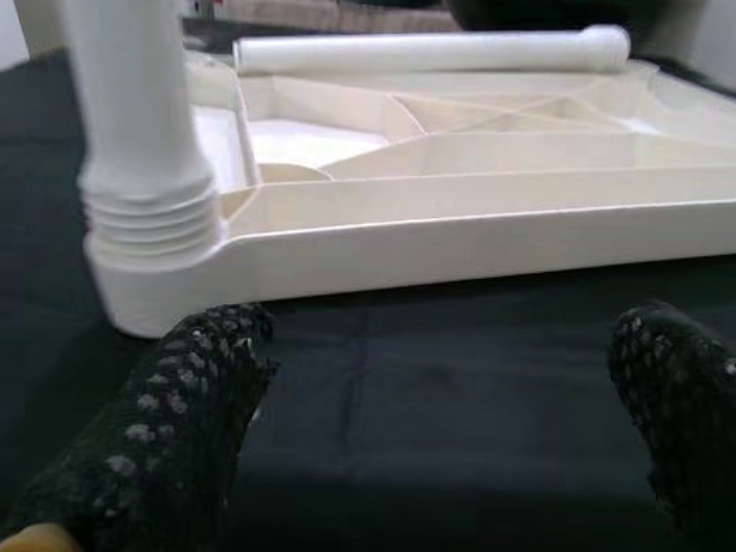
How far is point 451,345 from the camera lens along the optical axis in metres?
0.245

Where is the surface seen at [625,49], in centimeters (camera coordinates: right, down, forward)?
(26.6, -23.3, 58.3)

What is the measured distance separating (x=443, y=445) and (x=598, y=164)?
0.286 metres

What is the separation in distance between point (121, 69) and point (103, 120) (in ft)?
0.062

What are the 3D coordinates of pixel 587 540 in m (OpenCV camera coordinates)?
(0.071, 0.086, 0.182)

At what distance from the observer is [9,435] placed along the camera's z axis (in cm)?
19.5

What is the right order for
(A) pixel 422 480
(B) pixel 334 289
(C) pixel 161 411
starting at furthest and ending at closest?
1. (B) pixel 334 289
2. (A) pixel 422 480
3. (C) pixel 161 411

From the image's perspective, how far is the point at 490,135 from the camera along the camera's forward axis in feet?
1.265

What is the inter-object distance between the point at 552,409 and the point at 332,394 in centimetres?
8.4

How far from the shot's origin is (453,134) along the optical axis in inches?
15.01

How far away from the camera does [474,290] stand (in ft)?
0.931

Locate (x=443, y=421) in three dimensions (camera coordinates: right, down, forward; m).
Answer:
(0.028, 0.053, 0.208)

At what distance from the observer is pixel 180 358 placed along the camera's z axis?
76 millimetres

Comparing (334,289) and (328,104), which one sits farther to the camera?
(328,104)

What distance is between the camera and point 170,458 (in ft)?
0.210

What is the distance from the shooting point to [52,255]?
290 mm

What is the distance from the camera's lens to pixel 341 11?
1.176 m

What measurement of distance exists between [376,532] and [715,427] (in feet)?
0.447

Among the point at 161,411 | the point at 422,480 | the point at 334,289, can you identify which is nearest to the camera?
the point at 161,411

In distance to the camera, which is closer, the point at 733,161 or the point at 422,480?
the point at 422,480

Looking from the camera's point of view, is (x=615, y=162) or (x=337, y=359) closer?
(x=337, y=359)

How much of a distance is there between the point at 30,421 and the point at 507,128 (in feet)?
1.172

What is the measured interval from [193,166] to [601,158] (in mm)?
305
